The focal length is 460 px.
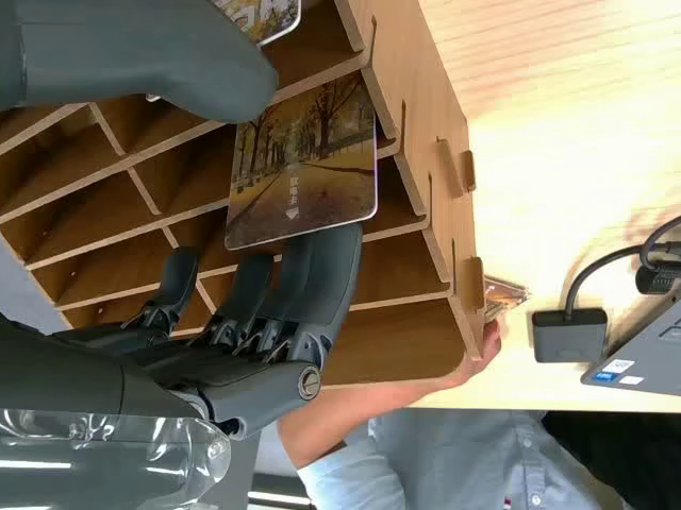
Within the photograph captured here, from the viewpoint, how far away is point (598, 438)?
27.29 inches

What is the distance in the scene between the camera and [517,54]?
24.0 cm

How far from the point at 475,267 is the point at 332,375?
80 mm

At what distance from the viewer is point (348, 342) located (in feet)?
0.664

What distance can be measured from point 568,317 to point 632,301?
0.046m

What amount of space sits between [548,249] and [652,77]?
129mm

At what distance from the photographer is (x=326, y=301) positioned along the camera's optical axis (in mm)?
136

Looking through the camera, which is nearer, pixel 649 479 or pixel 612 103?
pixel 612 103

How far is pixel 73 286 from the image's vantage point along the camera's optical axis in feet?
0.771

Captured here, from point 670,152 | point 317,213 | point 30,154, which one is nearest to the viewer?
point 317,213

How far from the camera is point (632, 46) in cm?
23.2

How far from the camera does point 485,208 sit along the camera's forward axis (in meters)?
0.321

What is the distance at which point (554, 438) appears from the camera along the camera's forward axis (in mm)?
744

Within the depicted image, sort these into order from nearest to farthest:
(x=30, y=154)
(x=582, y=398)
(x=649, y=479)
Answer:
1. (x=30, y=154)
2. (x=582, y=398)
3. (x=649, y=479)

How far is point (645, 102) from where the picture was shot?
0.252 m

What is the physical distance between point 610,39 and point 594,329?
226mm

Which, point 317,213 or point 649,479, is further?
point 649,479

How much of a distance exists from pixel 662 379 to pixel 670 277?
158 mm

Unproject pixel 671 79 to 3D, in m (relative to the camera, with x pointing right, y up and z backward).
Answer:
(0.162, 0.087, -0.241)

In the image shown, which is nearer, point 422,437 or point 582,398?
point 582,398

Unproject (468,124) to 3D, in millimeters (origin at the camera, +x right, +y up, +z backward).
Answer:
(74, 76, -275)

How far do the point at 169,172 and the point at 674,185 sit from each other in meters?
0.283

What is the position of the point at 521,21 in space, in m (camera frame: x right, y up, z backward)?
(0.086, 0.112, -0.229)
